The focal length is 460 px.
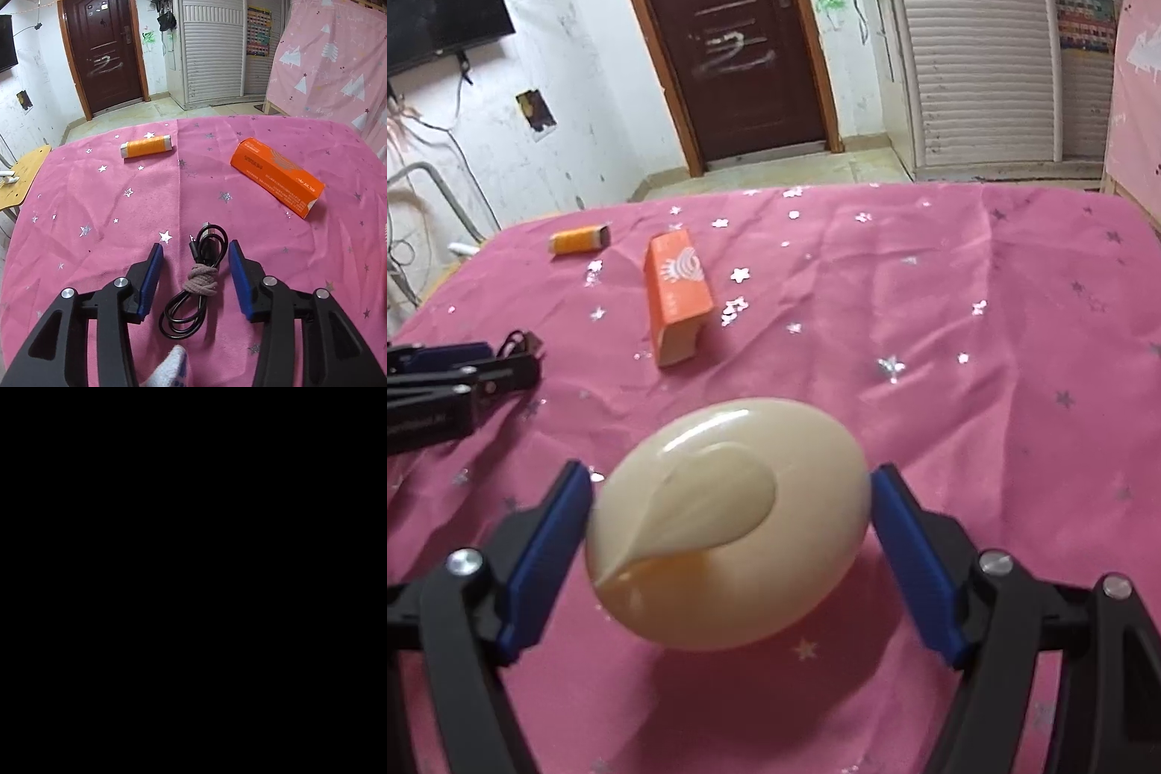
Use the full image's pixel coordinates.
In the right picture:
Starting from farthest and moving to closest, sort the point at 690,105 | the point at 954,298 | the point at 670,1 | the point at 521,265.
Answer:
the point at 690,105 → the point at 670,1 → the point at 521,265 → the point at 954,298

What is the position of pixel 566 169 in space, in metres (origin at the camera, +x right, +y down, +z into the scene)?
(-0.891, -0.948, 1.702)

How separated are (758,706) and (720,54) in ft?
8.79

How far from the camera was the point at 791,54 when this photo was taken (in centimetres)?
199.4

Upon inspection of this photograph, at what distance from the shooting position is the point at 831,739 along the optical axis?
93 mm

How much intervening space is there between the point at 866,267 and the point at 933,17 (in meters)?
1.86

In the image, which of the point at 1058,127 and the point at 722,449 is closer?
the point at 722,449

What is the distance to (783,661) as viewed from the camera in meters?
0.11

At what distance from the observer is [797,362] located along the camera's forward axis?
0.633 feet

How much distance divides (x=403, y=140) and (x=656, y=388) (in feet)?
4.37

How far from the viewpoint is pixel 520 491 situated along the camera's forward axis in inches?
6.62

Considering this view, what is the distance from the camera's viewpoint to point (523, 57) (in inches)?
51.58

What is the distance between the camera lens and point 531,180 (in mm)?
1448

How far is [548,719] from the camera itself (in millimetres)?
102

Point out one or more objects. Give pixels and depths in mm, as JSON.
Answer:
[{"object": "table", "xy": [1058, 307], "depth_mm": 182}]

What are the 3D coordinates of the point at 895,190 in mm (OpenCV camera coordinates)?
(85, -130, 282)

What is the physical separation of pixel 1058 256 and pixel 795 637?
0.723ft

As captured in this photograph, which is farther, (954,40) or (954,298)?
(954,40)
